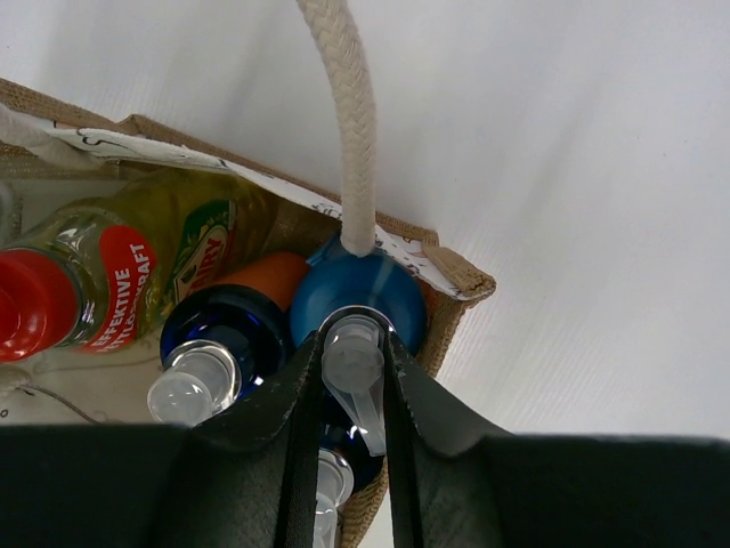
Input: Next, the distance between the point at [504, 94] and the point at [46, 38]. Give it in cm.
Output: ~29.6 centimetres
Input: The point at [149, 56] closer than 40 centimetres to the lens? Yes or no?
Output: Yes.
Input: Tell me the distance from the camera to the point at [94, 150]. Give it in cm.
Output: It's 16.6 centimetres away.
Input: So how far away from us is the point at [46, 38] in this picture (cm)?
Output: I'd say 28.2 centimetres.
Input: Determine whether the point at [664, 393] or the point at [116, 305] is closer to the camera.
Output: The nearer one is the point at [116, 305].
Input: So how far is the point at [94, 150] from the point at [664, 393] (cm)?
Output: Just about 39.0 centimetres.
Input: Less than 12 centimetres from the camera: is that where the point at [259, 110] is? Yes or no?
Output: No.
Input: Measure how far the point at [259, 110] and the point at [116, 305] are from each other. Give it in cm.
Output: Around 18.9 centimetres.
